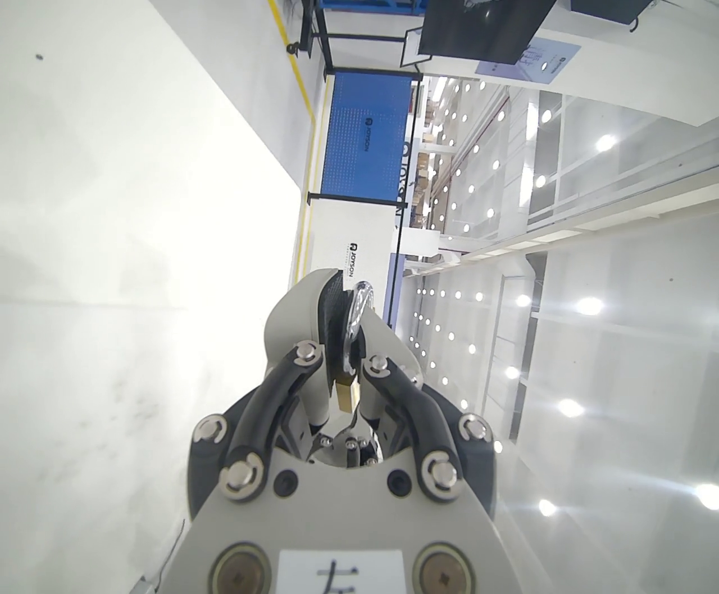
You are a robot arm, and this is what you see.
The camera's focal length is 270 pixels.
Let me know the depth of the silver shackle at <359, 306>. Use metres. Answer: Somewhere near 0.12 metres.
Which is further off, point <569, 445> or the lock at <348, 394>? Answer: Point <569, 445> lies farther out.
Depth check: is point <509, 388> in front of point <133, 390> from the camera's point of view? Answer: no
